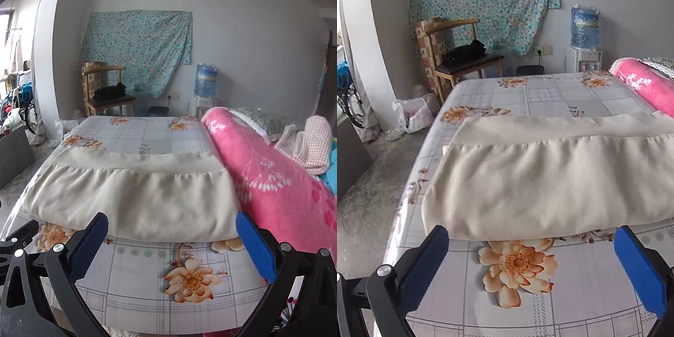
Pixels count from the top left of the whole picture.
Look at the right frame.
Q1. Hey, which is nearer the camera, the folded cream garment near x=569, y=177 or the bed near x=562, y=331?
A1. The bed

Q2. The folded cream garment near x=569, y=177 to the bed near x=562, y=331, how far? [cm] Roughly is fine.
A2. Approx. 20 cm

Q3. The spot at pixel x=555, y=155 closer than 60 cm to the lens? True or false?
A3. True

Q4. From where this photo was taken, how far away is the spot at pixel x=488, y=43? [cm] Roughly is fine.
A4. Approx. 161 cm

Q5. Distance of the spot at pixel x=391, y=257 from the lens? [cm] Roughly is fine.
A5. Approx. 25 cm

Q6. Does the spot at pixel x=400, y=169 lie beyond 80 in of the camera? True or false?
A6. False

